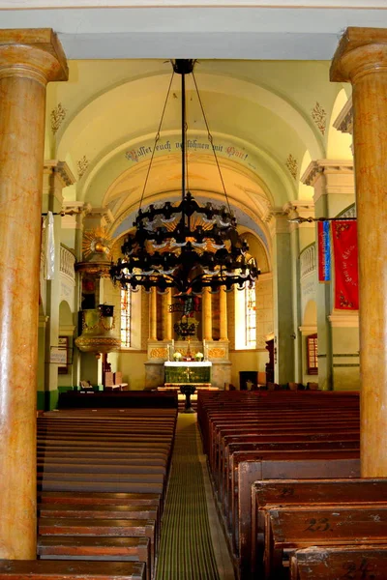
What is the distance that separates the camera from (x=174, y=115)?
14.8 meters

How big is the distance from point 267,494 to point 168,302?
75.2 ft

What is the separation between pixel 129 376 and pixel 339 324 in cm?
1415

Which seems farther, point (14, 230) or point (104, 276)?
point (104, 276)

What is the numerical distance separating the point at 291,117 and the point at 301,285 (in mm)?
5090

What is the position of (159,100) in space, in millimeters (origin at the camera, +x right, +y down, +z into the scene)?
(-855, -4734, 13828)

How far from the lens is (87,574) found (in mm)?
2207

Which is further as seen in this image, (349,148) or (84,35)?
(349,148)

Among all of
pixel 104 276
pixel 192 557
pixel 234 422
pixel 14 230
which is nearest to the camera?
pixel 14 230

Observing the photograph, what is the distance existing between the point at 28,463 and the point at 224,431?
265 centimetres

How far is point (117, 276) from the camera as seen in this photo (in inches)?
418

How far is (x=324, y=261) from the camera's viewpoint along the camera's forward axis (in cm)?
1094

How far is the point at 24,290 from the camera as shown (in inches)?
130

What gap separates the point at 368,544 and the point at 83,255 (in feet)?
47.5

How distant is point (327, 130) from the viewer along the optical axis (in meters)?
12.1

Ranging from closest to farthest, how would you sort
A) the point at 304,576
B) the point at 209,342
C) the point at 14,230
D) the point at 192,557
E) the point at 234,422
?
the point at 304,576 → the point at 14,230 → the point at 192,557 → the point at 234,422 → the point at 209,342

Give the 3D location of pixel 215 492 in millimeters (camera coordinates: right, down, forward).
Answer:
(240, 2237, 6129)

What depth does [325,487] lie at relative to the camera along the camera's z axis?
111 inches

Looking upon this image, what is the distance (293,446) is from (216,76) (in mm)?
9917

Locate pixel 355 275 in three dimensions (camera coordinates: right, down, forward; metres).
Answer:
(3.06, -0.26, 10.47)

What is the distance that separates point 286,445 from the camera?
460 cm

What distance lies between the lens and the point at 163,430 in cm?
652

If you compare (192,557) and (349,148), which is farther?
(349,148)
